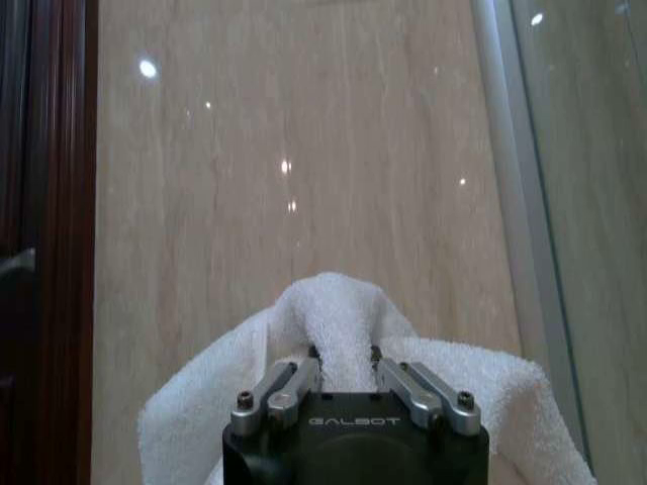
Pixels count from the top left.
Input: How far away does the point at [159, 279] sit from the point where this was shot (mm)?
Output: 373
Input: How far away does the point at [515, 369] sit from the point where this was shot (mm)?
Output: 191
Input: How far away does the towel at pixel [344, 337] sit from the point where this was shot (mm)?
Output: 201
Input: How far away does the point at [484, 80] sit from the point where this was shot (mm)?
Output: 427
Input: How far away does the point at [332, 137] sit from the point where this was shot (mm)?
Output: 418
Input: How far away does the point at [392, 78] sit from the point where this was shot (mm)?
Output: 432
